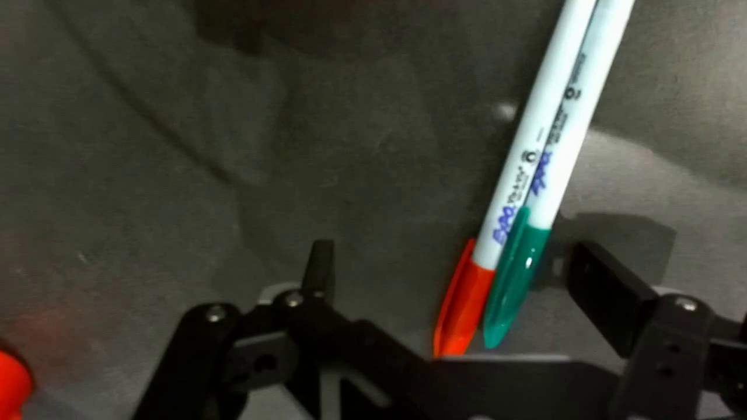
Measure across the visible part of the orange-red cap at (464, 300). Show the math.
True size ≈ 1.5 cm
Opposite edges: (446, 295), (483, 307)
Size in the image = sqrt((483 - 446)^2 + (307 - 295)^2) = 39 px
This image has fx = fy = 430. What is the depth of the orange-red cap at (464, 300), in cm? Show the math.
Depth = focal length * true size / size in the image = 430 * 1.5 / 39 = 16.5 cm
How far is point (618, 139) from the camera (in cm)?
14.3
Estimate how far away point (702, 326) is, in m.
0.10
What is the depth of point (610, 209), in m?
0.15
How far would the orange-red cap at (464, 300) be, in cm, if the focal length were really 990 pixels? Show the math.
Depth = focal length * true size / size in the image = 990 * 1.5 / 39 = 38.1 cm
